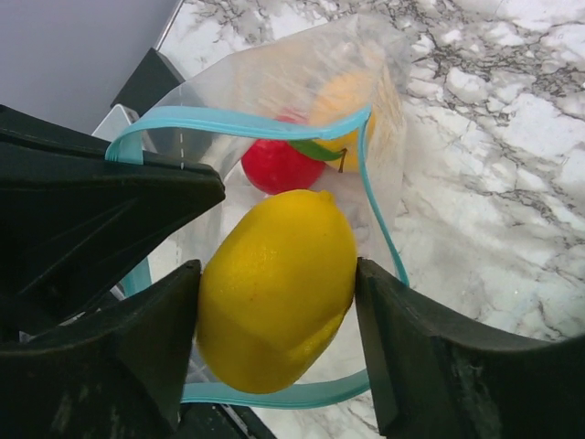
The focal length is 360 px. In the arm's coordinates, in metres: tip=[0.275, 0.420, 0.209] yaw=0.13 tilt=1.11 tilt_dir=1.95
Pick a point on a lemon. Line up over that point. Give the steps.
Lemon: at (279, 279)
Spot straight below the gripper: (281, 269)
Offset right in the image ≈ 0.014 m
Offset up in the image ≈ -0.005 m
Image right, in the arm's axes = (cos(yaw), sin(yaw)) = (cos(0.13), sin(0.13)) = (0.992, 0.130)
Image up, in the arm's axes = (-sin(yaw), cos(yaw)) = (-0.130, 0.992)
Move = offset right × image right + offset up × image up = 0.014 × (0.992, 0.130) + (-0.005) × (-0.130, 0.992) = (0.015, -0.003) m
New position = tip + move = (0.275, 0.420) + (0.015, -0.003) = (0.290, 0.417) m
Distance to move = √(0.015² + (-0.003)²) = 0.015 m
Lined up to begin with (within 0.02 m)? 0.015 < 0.02, so yes
